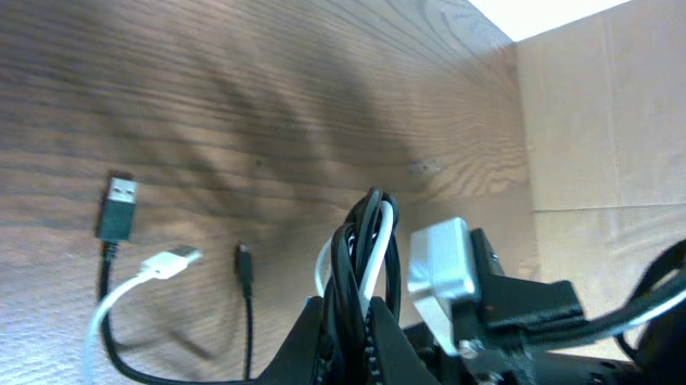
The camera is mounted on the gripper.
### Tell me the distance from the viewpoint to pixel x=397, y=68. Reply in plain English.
Roughly 42.8 centimetres.

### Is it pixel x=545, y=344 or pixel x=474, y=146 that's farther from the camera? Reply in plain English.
Pixel x=474, y=146 is deeper.

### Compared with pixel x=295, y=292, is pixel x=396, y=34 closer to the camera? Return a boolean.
False

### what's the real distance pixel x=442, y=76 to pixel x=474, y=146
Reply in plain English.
Somewhere around 14.1 centimetres.

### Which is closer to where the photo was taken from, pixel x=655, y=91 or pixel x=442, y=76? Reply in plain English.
Pixel x=442, y=76 is the nearer one.

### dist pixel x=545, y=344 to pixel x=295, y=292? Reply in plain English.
Around 19.0 centimetres, point to point.

